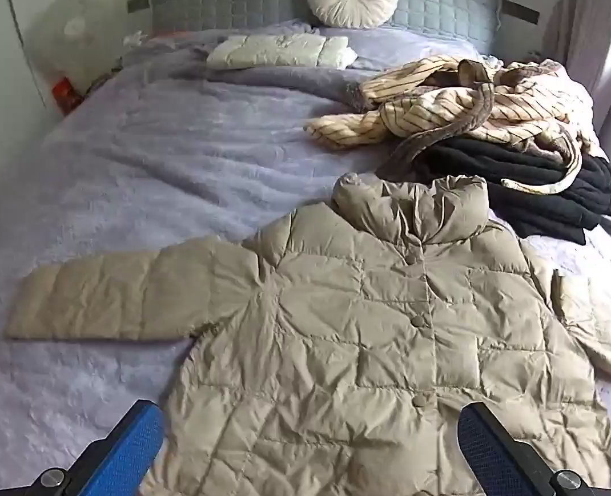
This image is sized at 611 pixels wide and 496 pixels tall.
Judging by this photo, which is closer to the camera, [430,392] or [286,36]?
[430,392]

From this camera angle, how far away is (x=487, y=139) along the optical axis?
0.461m

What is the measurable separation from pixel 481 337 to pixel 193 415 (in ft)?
0.916

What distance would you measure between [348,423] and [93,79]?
1.706m

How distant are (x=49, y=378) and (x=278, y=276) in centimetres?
29.4

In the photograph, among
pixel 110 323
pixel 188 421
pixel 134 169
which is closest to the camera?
pixel 188 421

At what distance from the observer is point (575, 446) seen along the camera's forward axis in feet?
0.702

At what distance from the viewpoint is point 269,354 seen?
0.307 m

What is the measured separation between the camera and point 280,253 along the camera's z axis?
1.270 ft

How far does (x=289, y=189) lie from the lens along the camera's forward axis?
1.664 ft

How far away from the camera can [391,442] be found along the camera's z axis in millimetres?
235

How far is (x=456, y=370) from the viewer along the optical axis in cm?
28.4

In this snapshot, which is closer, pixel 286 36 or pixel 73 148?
pixel 73 148

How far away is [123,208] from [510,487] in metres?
0.570

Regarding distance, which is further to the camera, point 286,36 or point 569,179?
point 286,36

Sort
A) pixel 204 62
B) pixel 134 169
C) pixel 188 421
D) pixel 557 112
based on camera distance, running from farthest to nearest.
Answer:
1. pixel 204 62
2. pixel 134 169
3. pixel 557 112
4. pixel 188 421

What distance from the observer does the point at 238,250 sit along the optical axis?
1.306 ft

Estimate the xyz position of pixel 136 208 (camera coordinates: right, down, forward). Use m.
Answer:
(-0.259, -0.067, 0.500)

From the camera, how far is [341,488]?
21.6 cm

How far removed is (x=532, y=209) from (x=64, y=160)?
2.976ft

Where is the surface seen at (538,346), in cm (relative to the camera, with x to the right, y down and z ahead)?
(23.6, 9.1, 29.2)

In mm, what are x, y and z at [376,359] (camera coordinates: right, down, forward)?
(62, 97, 296)

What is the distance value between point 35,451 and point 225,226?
36.4 cm
